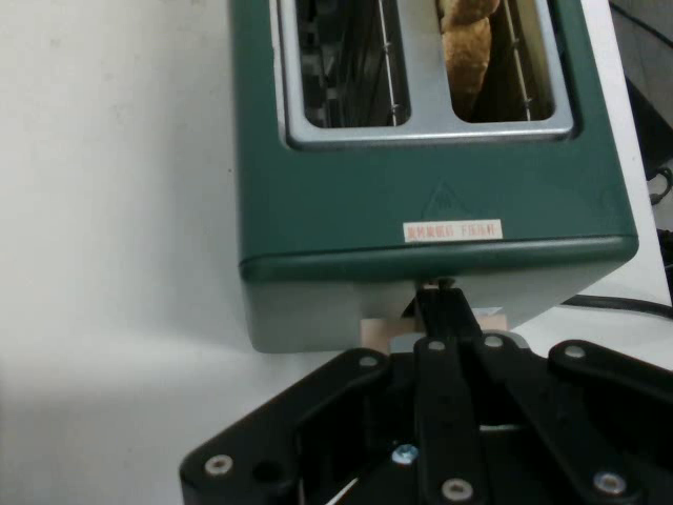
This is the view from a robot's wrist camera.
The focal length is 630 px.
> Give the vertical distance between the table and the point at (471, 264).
151 millimetres
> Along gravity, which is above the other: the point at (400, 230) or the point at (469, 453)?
the point at (469, 453)
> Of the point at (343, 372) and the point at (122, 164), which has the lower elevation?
the point at (122, 164)
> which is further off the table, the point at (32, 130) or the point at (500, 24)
the point at (500, 24)
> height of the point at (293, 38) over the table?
151 millimetres
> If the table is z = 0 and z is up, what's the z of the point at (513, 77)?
134 millimetres
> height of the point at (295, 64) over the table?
152 millimetres
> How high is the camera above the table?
327 millimetres
